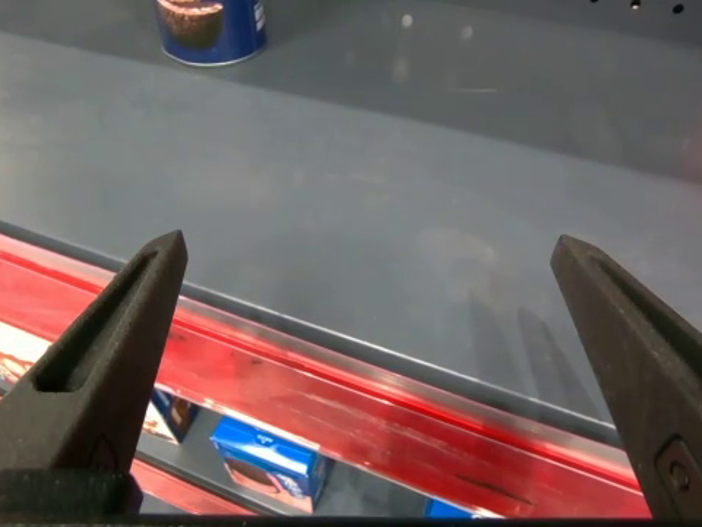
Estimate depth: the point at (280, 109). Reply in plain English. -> Looks like 24.1 cm.
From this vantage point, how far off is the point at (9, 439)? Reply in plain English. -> Roughly 6.4 cm from the viewpoint.
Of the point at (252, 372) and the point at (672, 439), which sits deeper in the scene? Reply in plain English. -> It would be the point at (252, 372).
